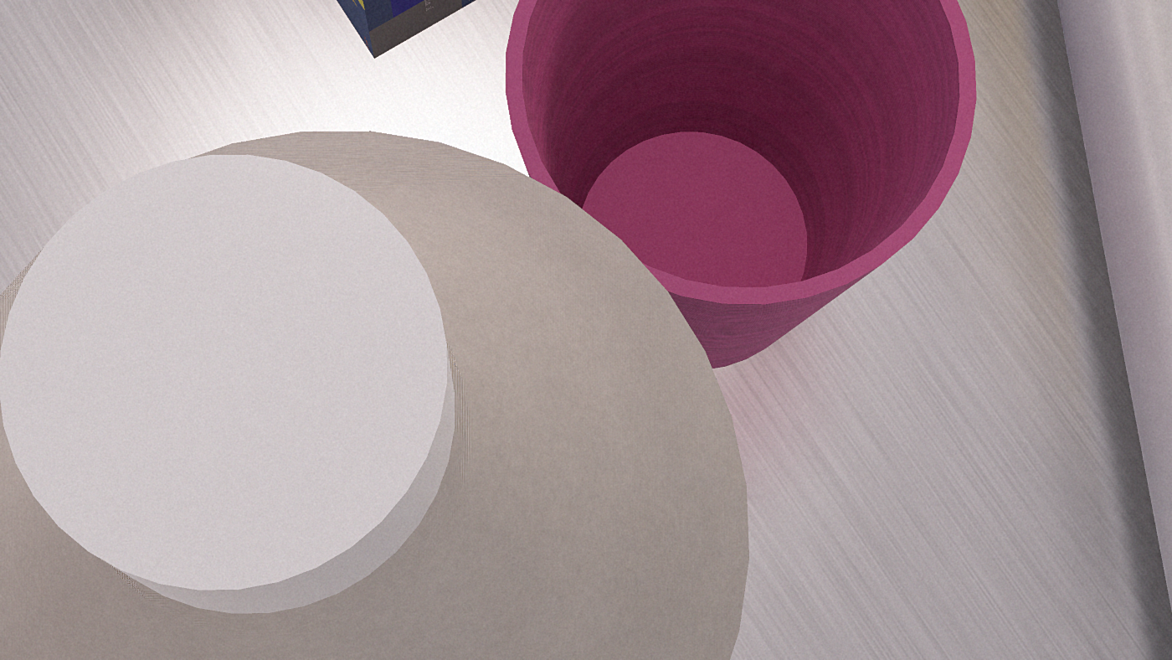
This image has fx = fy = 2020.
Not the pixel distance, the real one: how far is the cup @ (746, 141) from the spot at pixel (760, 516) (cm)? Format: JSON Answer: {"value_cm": 8.6}
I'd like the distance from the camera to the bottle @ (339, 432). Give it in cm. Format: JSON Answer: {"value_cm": 13.5}
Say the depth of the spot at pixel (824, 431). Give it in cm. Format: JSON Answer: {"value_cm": 45.3}
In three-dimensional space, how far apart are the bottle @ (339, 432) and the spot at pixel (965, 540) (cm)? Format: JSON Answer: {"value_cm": 33.2}
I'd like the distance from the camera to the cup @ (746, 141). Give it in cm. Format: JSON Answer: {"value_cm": 46.2}
